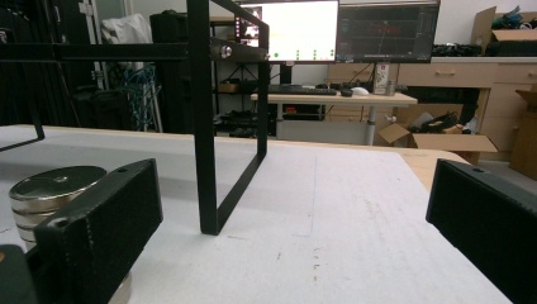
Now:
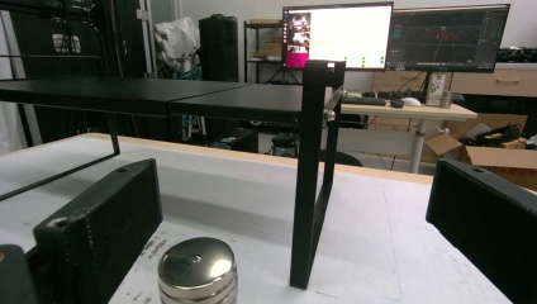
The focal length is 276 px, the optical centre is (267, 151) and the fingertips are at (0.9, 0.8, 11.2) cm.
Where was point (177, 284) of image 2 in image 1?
[27, 196]
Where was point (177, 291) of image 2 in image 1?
[26, 203]
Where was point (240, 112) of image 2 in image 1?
[135, 49]
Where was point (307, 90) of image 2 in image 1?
[191, 16]
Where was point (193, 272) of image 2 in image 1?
[50, 187]
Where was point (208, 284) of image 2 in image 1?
[69, 193]
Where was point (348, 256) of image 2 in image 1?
[268, 207]
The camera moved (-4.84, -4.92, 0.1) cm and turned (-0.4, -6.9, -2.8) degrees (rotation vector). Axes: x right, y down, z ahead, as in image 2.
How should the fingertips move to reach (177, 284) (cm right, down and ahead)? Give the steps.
In image 1: (27, 196)
Lens distortion: small
Without the rotation = (27, 196) rotated by (0.4, 6.9, 2.8) degrees = (79, 180)
Parallax in y = 180 - 284 = -104 px
Pixels from centre = 180 - 151 = 29 px
Depth = (focal length * move down - pixels from centre * move ahead) / parallax = (276 * (-4.92) - 29 * 0.1) / (-104) = (-1357.92 - 2.9) / (-104) = -1360.82 / (-104) = 13.1 cm
Right of the camera = (x - centre x) * depth / focal length = (177 - 267) * 13.1 / 276 = -4.3 cm
Down from the camera = (y - centre y) * depth / focal length = (284 - 151) * 13.1 / 276 = 6.3 cm
Offset = (right, down, depth) - fingertips = (-4.3, 6.3, 13.1) - (0.9, 0.8, 11.2) = (-5.2, 5.5, 1.9) cm
If I closed now, would that point be between the fingertips? no
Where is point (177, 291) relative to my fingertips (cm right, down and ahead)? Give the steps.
In image 1: (26, 203)
Lens distortion: small
Without the rotation = (26, 203) rotated by (0.4, 6.9, 2.8) degrees = (78, 186)
Parallax in y = 186 - 291 = -105 px
Pixels from centre = 186 - 151 = 35 px
Depth = (focal length * move down - pixels from centre * move ahead) / parallax = (276 * (-4.92) - 35 * 0.1) / (-105) = (-1357.92 - 3.5) / (-105) = -1361.42 / (-105) = 13.0 cm
Right of the camera = (x - centre x) * depth / focal length = (177 - 267) * 13.0 / 276 = -4.2 cm
Down from the camera = (y - centre y) * depth / focal length = (291 - 151) * 13.0 / 276 = 6.6 cm
Offset = (right, down, depth) - fingertips = (-4.2, 6.6, 13.0) - (0.9, 0.8, 11.2) = (-5.1, 5.8, 1.8) cm
If I closed now, would that point be between the fingertips? no
